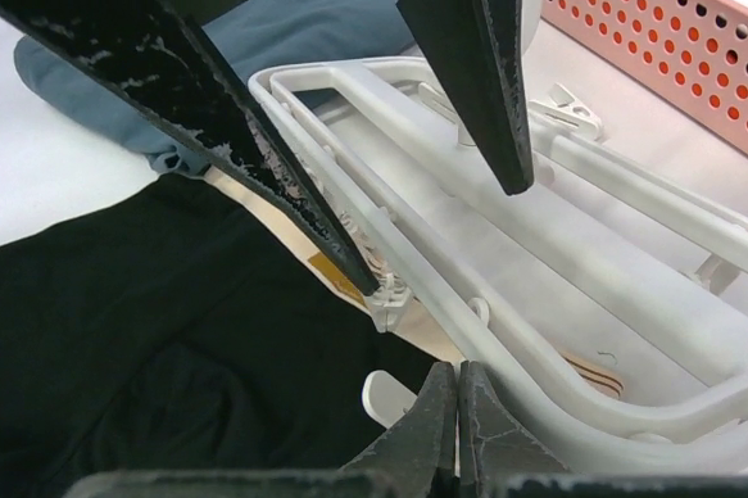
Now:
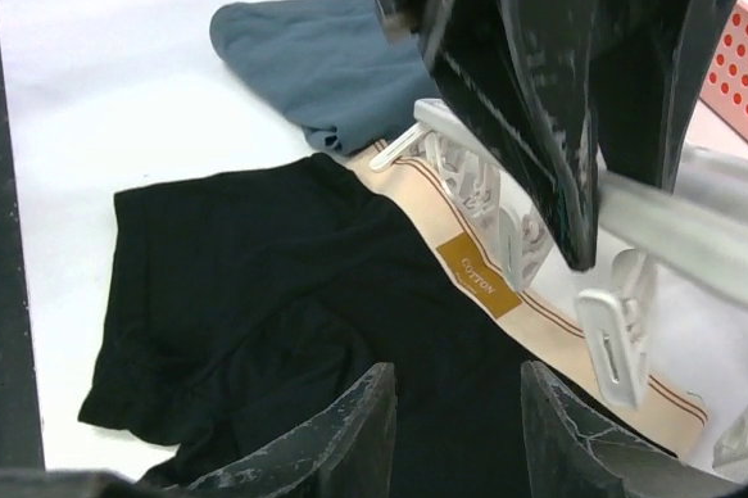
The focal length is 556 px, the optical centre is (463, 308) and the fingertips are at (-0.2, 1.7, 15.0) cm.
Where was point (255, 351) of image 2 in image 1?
[121, 418]
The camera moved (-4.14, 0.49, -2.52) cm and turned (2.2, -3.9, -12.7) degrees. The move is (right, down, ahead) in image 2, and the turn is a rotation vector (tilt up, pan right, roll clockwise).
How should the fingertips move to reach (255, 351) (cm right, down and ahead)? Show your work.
Same point in image 1: (121, 418)
Lens distortion: small
With the camera's turn undone = (121, 418) rotated by (-2.2, 3.9, 12.7) degrees = (152, 364)
Shift in x = 152 − 255 = -103 px
Pixels from centre = 152 − 463 = -311 px
Depth = (focal length × move right − pixels from centre × move ahead) ÷ shift = (556 × (-4.14) − (-311) × (-2.52)) ÷ (-103) = (-2301.84 − 783.72) ÷ (-103) = -3085.56 ÷ (-103) = 30.0 cm
Right of the camera = (x − centre x) × depth ÷ focal length = (255 − 463) × 30.0 ÷ 556 = -11.2 cm
Down from the camera = (y − centre y) × depth ÷ focal length = (351 − 308) × 30.0 ÷ 556 = 2.3 cm
From the fingertips = (right, down, depth) − fingertips = (-11.2, 2.3, 30.0) − (-0.2, 1.7, 15.0) = (-11.0, 0.6, 15.0) cm
Between the fingers? no
